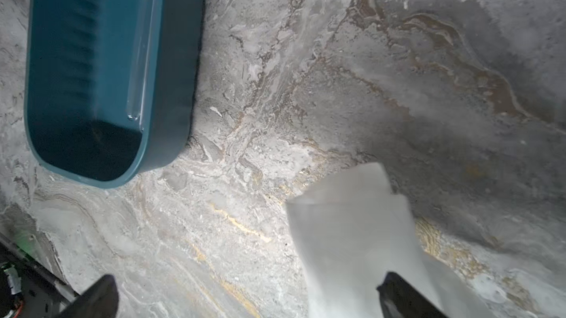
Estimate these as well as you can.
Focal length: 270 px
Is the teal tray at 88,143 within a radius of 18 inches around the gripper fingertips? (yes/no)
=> Yes
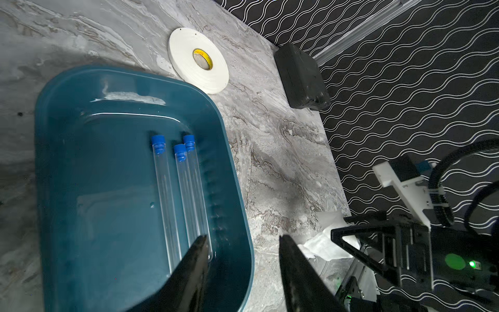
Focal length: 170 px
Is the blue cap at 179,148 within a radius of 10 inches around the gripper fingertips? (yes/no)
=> Yes
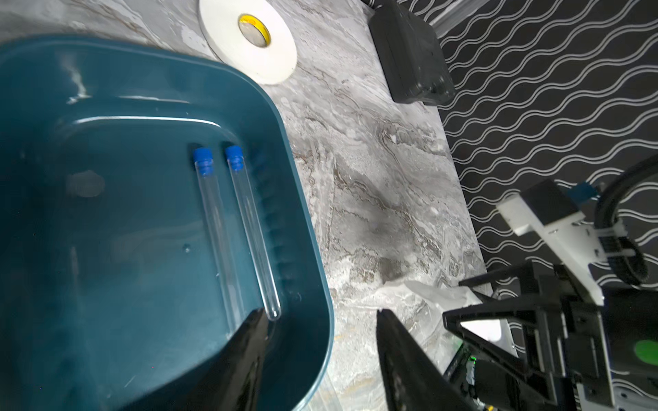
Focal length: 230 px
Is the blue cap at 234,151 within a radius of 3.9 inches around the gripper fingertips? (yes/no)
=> No
